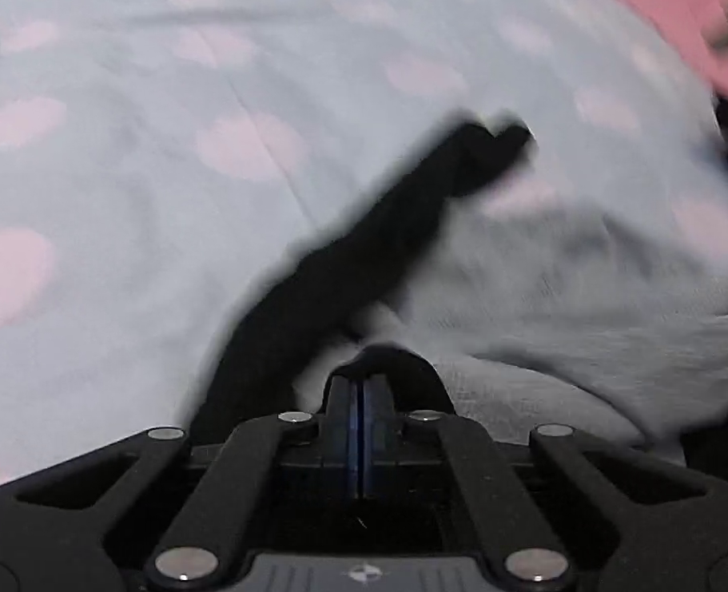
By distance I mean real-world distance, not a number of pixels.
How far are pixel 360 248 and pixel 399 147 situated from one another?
137 millimetres

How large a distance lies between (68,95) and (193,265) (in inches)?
7.90

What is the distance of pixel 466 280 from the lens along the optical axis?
320mm

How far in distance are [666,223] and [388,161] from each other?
217 millimetres

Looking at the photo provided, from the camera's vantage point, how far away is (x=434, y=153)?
37.3 centimetres

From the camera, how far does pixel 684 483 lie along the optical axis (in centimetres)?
7.5

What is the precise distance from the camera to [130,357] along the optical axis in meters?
0.265

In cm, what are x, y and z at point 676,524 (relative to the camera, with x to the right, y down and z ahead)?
(3.9, 2.9, 6.3)

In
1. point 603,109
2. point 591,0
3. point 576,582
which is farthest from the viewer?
point 591,0

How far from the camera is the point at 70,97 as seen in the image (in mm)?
387

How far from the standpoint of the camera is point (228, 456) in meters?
0.089

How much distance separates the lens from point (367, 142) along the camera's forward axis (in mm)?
406

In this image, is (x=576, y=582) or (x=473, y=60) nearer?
(x=576, y=582)

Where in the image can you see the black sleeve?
[400, 210]

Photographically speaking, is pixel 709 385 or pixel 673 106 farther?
pixel 673 106

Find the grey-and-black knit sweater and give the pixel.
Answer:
[585, 288]

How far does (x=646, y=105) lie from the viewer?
53.6cm

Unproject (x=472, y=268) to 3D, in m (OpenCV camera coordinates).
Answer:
(0.060, -0.015, 0.328)

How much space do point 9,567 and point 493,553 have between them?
0.183ft
